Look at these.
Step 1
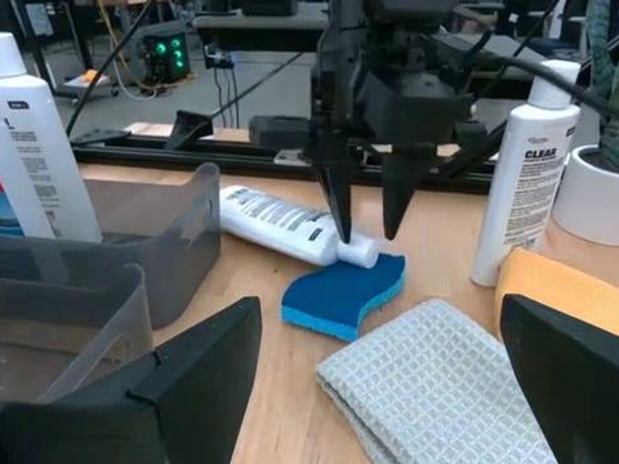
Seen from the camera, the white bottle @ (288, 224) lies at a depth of 36.8 cm.
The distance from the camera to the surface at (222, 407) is 8.2 cm.
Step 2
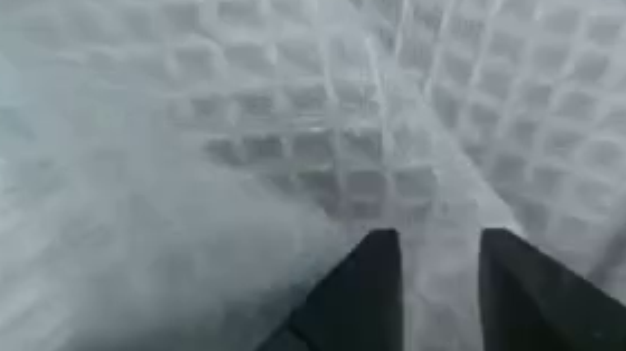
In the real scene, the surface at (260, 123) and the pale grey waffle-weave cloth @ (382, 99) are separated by 2.1 cm, point to point.
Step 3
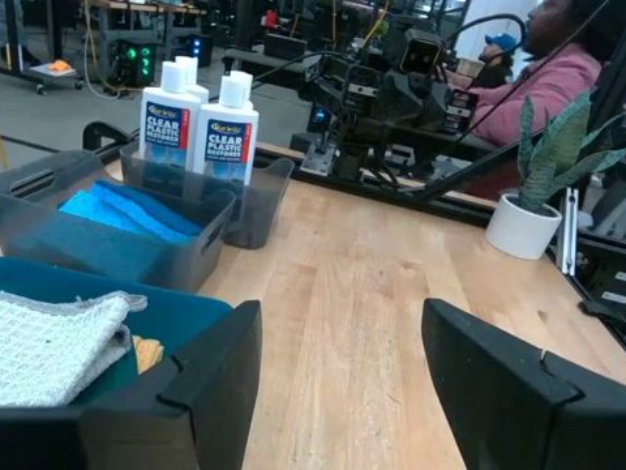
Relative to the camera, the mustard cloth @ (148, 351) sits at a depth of 26.5 cm.
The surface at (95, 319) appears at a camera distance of 21.5 cm.
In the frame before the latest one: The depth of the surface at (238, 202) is 12.4 cm.
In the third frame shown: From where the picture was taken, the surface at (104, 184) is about 38.9 cm away.
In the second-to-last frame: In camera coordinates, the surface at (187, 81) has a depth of 12.0 cm.
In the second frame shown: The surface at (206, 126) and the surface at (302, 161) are 1.7 cm apart.
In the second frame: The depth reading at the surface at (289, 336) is 7.3 cm.
